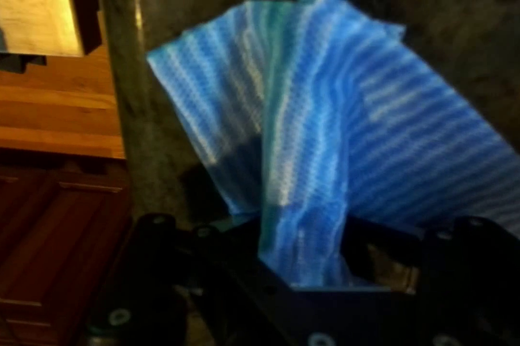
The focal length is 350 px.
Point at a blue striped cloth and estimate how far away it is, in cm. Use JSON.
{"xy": [335, 133], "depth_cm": 10.7}
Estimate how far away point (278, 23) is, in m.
0.101
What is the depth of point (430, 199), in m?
0.123
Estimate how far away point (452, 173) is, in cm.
11.7
